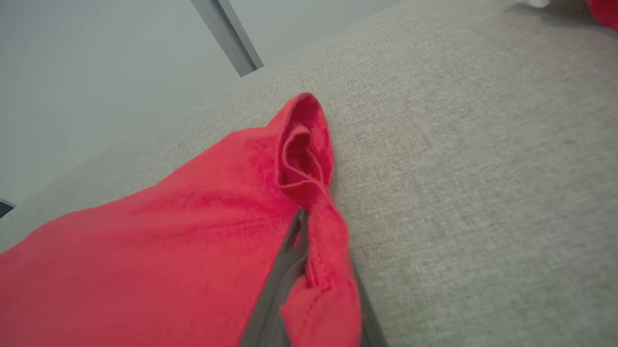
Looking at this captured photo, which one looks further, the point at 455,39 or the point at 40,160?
the point at 40,160

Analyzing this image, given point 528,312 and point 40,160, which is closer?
point 528,312

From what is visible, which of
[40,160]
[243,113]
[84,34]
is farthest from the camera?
[40,160]

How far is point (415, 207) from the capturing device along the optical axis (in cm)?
9.1

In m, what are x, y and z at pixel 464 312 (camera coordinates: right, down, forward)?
(0.046, 0.035, 0.068)

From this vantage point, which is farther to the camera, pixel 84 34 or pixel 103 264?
pixel 84 34

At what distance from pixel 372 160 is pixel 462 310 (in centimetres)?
6.8

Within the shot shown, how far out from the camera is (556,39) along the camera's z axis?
11.6 centimetres

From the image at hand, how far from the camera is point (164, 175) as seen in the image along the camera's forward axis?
0.177 m

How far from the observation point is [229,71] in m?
0.558

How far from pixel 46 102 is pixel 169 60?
0.348 m

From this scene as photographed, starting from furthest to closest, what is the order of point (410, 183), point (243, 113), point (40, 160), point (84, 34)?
1. point (40, 160)
2. point (84, 34)
3. point (243, 113)
4. point (410, 183)

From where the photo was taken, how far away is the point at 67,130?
620mm

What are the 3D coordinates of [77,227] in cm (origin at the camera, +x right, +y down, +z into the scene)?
(-14.0, 2.2, 14.0)

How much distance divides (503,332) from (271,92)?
20.0 centimetres

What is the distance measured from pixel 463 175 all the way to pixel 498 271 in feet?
0.123

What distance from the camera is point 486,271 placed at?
7.1 centimetres

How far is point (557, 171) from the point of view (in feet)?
0.262

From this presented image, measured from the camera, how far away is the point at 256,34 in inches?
19.88

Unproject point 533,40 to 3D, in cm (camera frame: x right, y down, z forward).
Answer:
(12.2, -8.2, 12.1)

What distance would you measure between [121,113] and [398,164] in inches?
29.42

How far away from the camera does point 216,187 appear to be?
0.120 m

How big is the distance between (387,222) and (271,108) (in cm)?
12.8
